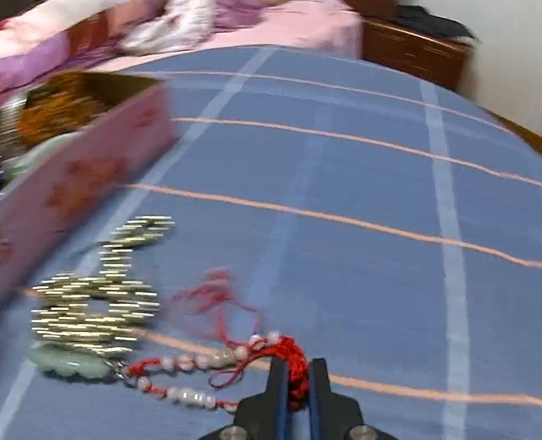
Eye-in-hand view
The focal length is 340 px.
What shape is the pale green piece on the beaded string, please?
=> It is elongated with a bumpy, lobed outline.
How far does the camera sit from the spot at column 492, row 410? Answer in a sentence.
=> From the lens, the spot at column 492, row 410 is about 10.1 centimetres away.
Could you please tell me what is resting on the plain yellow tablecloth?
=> The cloth is actually blue with orange and pale lines, and a beaded string with red cord is among the things resting on it.
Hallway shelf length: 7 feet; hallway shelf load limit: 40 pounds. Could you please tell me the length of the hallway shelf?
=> The hallway shelf is 7 feet long.
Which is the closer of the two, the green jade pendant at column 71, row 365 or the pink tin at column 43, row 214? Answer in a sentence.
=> Of the pink tin at column 43, row 214 and the green jade pendant at column 71, row 365, the one nearer the lens is the green jade pendant.
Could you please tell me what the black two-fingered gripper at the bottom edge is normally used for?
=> It is normally used for grasping and holding objects.
